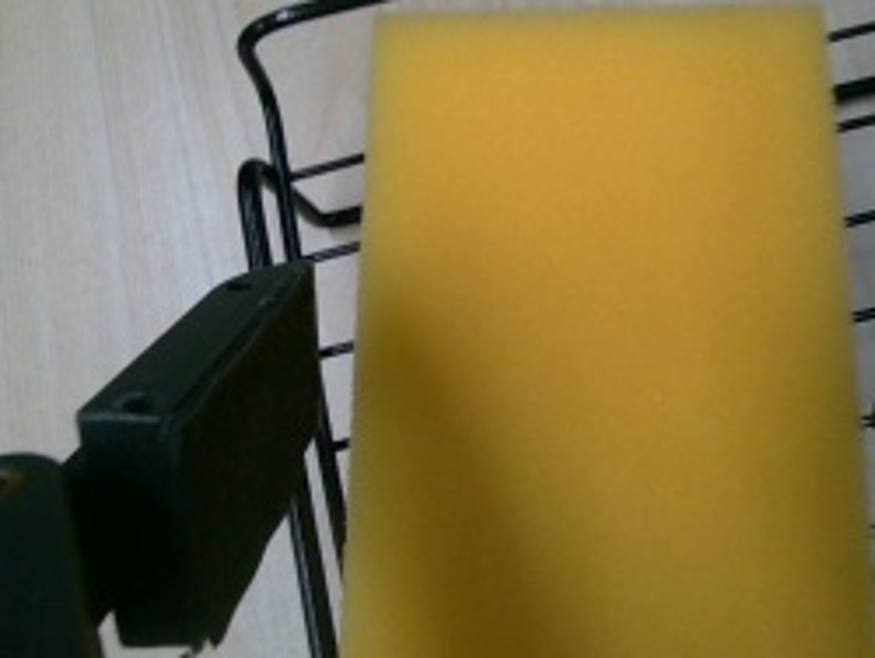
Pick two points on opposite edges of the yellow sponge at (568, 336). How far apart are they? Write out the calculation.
Physical size ≈ 6.6 cm
Edge pixels: (358, 336), (848, 336)
Size in the image = 848 − 358 = 490 px
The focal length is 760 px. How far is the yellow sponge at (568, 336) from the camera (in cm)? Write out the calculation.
Distance from the camera = focal length × physical size / size in the image = 760 × 6.6 / 490 = 10.2 cm
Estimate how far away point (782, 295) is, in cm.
10.5
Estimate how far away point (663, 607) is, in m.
0.096
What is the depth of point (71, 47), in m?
0.198
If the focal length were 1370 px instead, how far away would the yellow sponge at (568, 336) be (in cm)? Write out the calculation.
Distance from the camera = focal length × physical size / size in the image = 1370 × 6.6 / 490 = 18.5 cm
